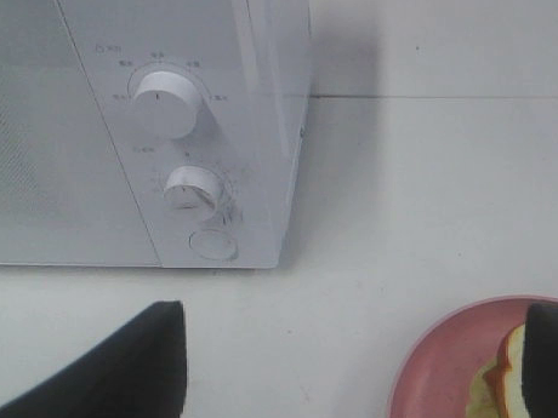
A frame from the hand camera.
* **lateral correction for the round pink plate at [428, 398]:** right
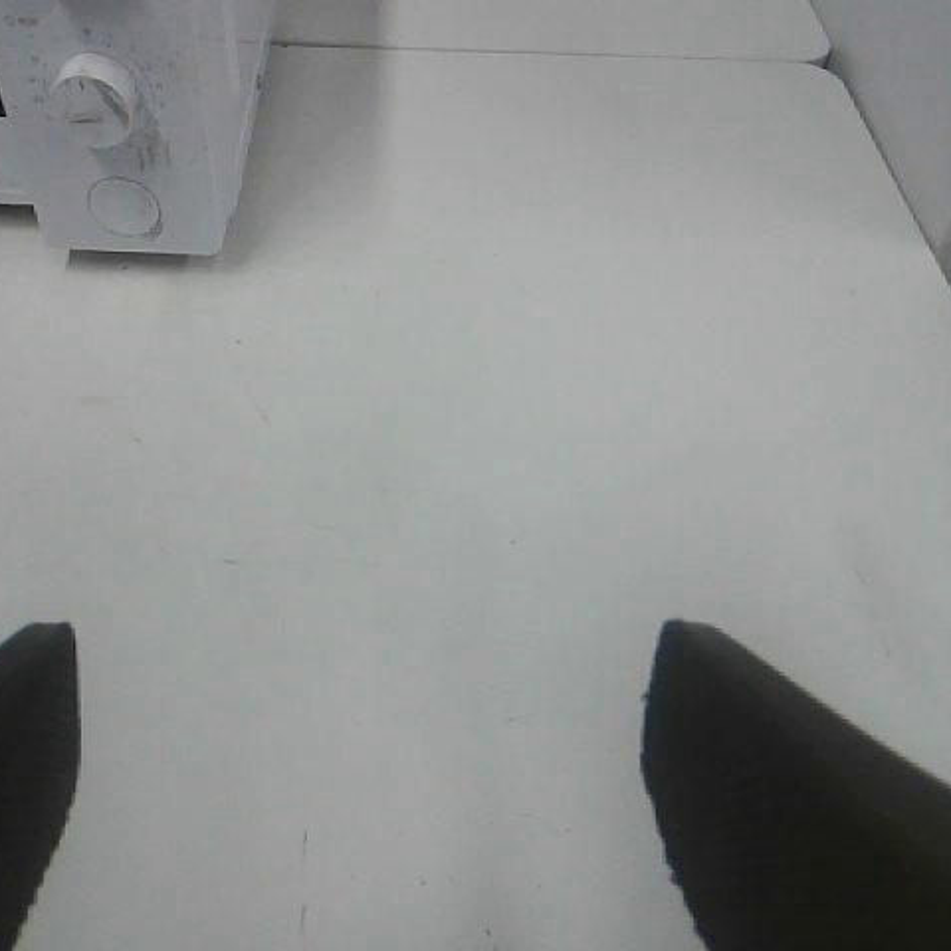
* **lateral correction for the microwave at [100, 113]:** left
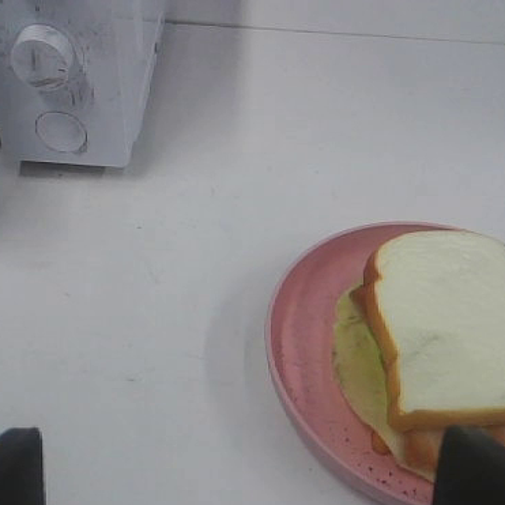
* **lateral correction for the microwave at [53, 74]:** left
